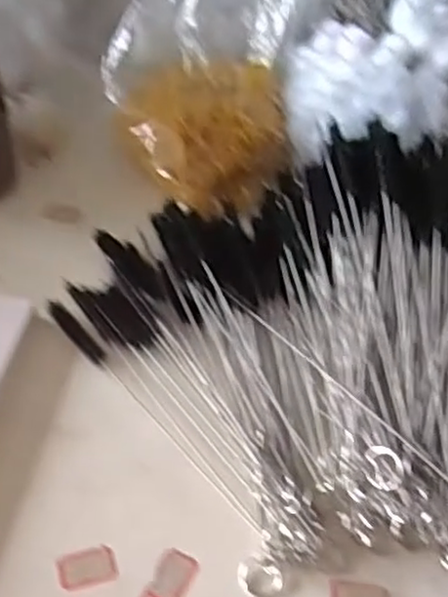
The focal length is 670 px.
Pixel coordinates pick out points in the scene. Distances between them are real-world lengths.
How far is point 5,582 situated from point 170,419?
16.2 centimetres

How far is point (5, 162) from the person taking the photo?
66.5 cm

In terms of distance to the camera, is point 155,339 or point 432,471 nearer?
point 432,471

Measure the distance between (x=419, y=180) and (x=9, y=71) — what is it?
418 millimetres

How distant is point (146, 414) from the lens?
1.625 ft

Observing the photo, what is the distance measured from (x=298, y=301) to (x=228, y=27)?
14.76 inches

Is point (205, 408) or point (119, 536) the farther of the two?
point (205, 408)

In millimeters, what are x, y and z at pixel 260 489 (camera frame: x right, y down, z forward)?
(25, 130, 448)

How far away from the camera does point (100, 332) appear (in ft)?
1.790

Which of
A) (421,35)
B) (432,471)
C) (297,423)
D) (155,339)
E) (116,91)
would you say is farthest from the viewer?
(116,91)

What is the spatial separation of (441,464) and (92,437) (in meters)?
0.240

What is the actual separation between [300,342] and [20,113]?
39.4cm

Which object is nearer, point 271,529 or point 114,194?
point 271,529

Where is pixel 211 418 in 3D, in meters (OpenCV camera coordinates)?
(-0.009, 0.089, 0.489)

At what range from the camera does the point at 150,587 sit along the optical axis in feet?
1.347

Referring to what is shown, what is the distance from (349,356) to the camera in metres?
0.488

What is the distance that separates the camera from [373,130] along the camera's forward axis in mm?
577

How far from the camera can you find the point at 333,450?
18.01 inches

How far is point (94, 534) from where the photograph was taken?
432 millimetres

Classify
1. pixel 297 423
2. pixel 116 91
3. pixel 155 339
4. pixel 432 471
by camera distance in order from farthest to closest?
pixel 116 91
pixel 155 339
pixel 297 423
pixel 432 471

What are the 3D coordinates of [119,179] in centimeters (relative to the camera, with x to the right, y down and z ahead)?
(-10.3, -11.4, 67.5)

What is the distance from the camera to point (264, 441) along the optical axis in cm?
47.2

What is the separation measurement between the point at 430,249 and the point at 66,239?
31.4 cm
